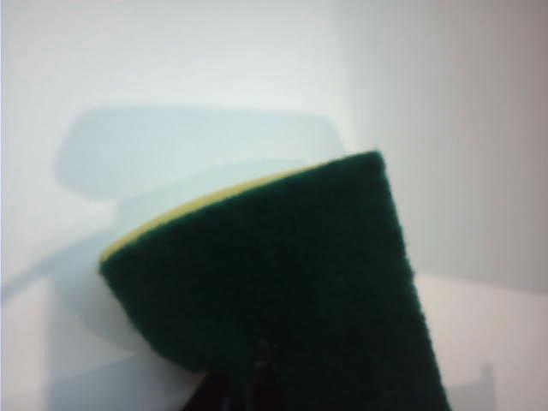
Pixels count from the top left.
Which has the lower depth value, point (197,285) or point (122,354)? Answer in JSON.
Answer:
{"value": "point (197,285)"}
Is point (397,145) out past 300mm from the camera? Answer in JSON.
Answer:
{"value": false}
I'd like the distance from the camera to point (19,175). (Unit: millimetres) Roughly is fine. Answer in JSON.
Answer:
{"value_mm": 96}
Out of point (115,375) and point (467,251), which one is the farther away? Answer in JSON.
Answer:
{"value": "point (467,251)"}
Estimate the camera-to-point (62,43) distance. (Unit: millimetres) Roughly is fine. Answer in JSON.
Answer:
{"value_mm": 103}
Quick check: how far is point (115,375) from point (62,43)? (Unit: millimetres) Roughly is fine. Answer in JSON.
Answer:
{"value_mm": 87}
